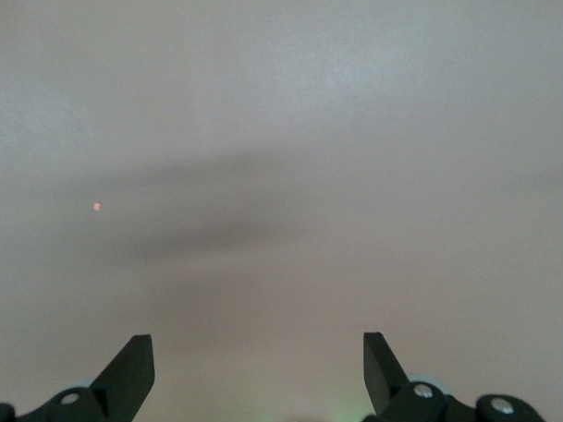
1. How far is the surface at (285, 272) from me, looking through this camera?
roughly 0.597 m
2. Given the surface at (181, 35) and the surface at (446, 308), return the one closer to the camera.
the surface at (181, 35)
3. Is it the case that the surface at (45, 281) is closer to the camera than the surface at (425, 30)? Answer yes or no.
no
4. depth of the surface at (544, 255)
roughly 0.586 m
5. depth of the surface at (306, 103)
roughly 0.521 m
